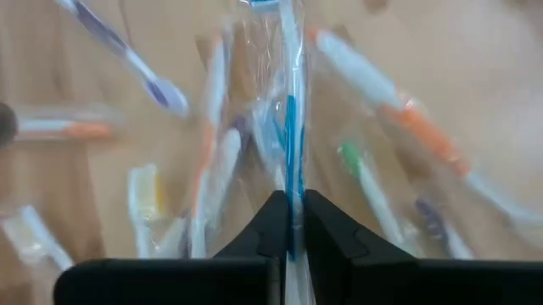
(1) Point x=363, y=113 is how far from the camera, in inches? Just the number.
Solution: 6.4
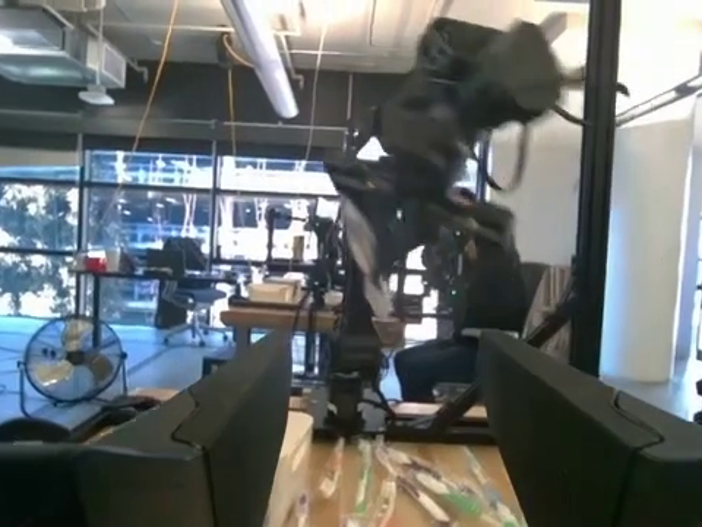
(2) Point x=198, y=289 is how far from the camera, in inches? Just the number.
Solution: 170.1
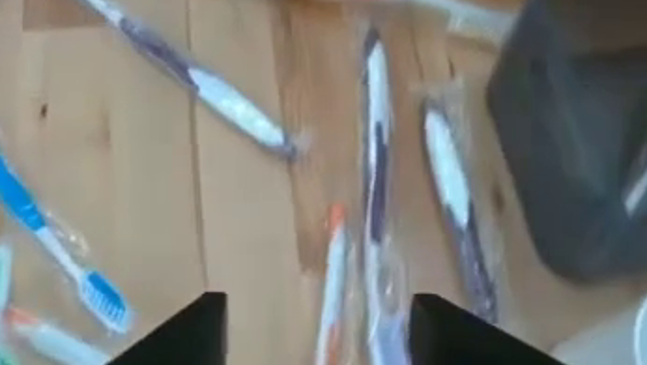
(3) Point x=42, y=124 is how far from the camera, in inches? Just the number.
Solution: 11.6
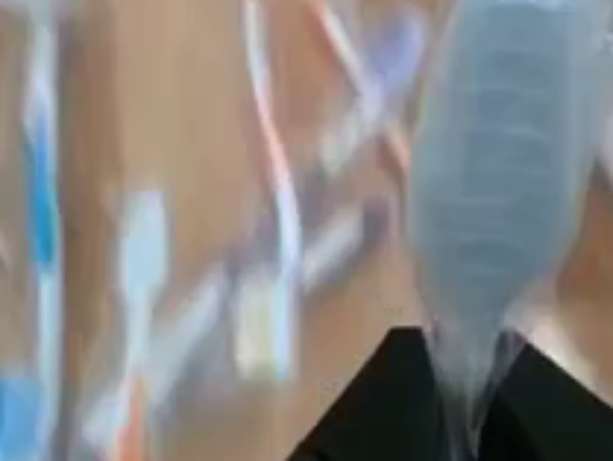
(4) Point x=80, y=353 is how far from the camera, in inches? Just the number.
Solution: 10.6
